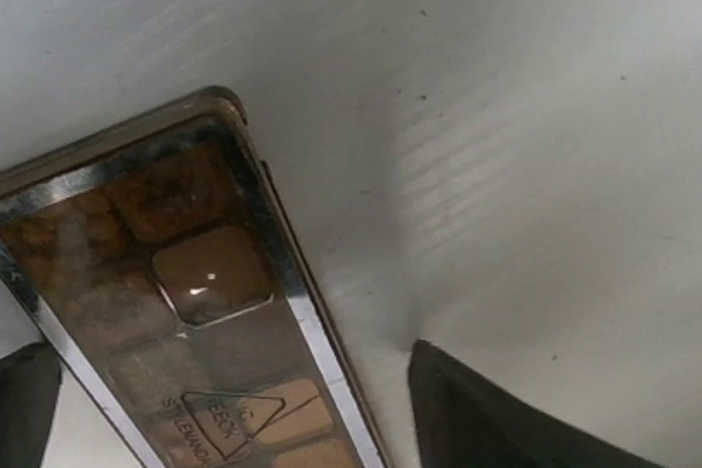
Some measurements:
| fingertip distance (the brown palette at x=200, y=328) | 0.6 in. |
